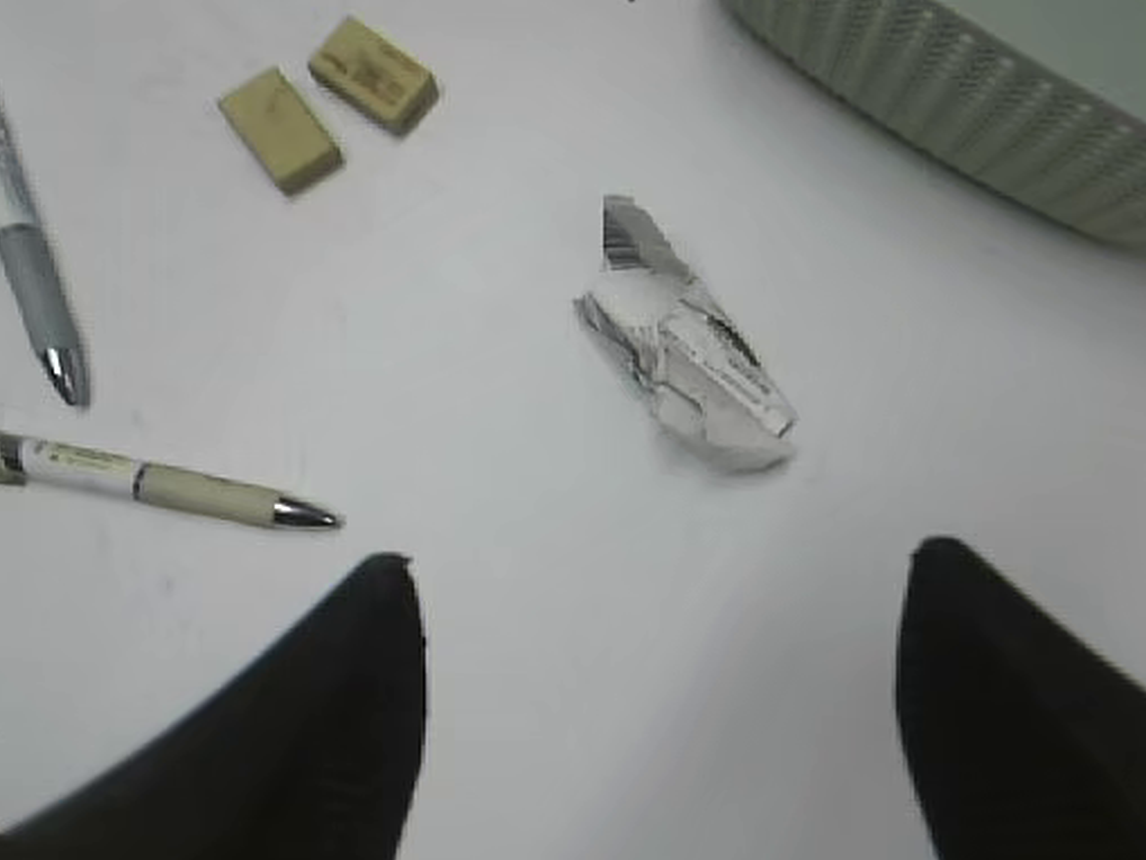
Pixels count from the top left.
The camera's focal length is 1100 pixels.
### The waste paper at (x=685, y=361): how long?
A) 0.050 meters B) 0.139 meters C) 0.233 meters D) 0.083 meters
D) 0.083 meters

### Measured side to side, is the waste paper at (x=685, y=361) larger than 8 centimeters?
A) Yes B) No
B) No

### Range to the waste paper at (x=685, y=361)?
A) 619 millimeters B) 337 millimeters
B) 337 millimeters

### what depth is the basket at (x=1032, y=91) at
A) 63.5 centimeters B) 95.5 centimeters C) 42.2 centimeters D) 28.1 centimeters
D) 28.1 centimeters

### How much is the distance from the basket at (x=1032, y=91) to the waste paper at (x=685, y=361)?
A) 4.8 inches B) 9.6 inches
A) 4.8 inches

